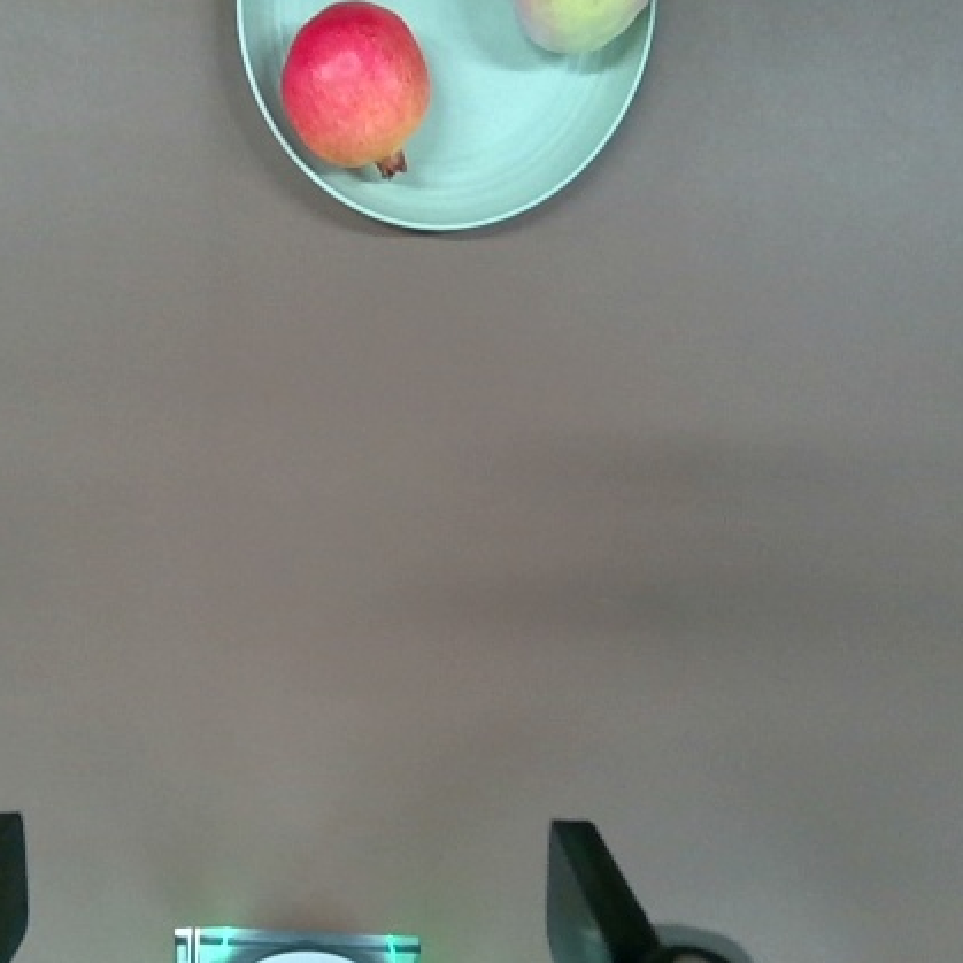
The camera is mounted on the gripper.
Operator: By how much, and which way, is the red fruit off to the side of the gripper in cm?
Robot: right: 1.5
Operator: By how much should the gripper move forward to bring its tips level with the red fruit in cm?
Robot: 30.7
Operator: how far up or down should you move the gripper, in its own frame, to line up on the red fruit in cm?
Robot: up: 24.2
